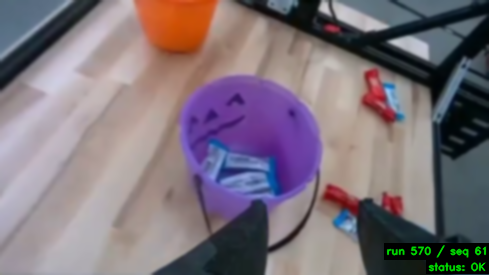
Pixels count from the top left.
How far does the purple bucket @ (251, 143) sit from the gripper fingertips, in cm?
About 38.9cm.
